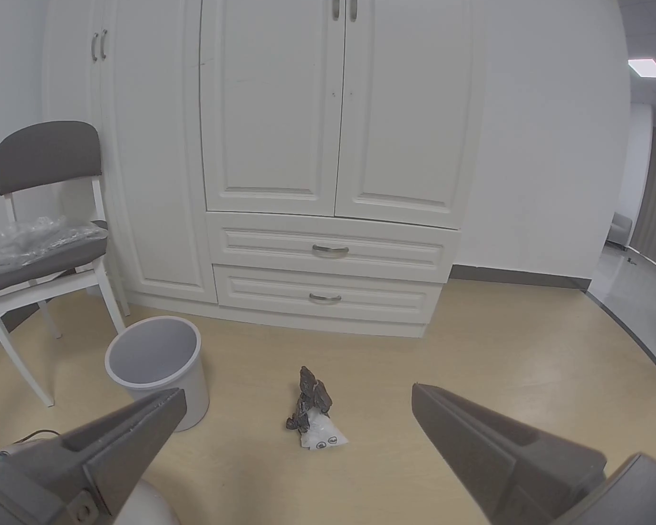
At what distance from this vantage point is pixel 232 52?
0.510 meters

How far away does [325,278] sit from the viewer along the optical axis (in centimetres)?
81.0

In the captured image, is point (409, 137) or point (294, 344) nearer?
point (409, 137)

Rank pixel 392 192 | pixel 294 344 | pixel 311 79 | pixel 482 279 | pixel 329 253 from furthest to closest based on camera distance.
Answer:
1. pixel 482 279
2. pixel 294 344
3. pixel 329 253
4. pixel 392 192
5. pixel 311 79

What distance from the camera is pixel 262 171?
0.664m

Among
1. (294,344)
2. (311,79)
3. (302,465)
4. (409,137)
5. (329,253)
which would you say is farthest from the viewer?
(294,344)

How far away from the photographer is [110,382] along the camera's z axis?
540mm

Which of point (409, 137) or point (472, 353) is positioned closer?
point (409, 137)

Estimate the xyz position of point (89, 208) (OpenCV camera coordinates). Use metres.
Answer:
(-0.929, -0.223, 0.687)

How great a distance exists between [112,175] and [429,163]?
103.3cm

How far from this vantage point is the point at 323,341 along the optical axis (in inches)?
34.66

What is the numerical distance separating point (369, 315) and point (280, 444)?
515 millimetres

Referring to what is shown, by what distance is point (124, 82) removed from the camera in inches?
20.05

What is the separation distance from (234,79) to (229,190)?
0.319 m

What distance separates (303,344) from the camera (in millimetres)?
854

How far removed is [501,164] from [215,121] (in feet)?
4.501

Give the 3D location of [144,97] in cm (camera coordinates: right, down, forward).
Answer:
(-54.2, -51.7, 54.0)

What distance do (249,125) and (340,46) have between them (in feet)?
1.051

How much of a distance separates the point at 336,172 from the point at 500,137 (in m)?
1.063

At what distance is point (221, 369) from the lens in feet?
2.295

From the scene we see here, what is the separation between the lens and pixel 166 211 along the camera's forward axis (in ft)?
2.323

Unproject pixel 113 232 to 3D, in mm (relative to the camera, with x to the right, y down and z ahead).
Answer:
(-825, -122, 737)

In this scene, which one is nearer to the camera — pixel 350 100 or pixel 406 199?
pixel 350 100
